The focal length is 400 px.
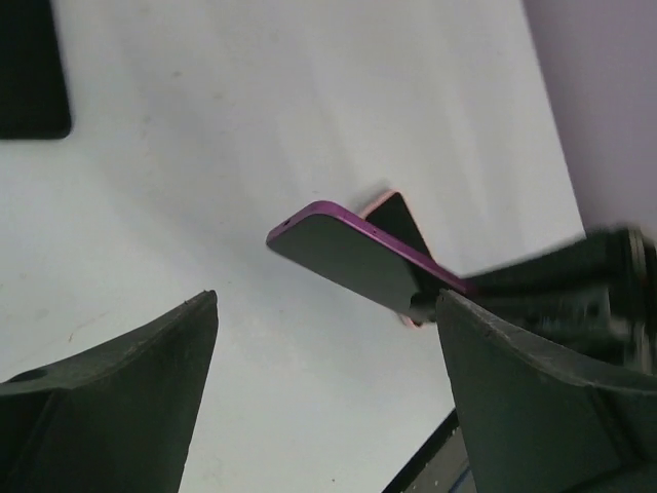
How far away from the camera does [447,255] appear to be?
49.7 cm

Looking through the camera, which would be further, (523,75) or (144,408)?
(523,75)

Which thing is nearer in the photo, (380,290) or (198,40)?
(380,290)

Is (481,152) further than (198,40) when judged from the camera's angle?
Yes

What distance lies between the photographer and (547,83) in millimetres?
666

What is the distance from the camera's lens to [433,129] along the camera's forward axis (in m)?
0.491

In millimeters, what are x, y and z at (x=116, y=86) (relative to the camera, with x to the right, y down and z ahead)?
(-156, -116, 295)

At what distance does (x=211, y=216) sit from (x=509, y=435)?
11.36 inches

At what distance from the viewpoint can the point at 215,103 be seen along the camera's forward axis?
1.107 ft

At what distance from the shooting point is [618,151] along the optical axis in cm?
65.9

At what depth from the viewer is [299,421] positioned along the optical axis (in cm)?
37.1

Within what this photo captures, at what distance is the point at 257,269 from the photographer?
1.161 ft

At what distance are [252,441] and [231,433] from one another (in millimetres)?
21

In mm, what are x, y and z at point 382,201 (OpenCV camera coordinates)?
(56, -46, 424)

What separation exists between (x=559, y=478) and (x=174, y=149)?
31.8 cm

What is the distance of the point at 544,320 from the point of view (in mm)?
210

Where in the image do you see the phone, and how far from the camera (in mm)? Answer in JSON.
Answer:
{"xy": [345, 252], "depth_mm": 233}

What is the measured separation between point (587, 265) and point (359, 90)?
29.8cm
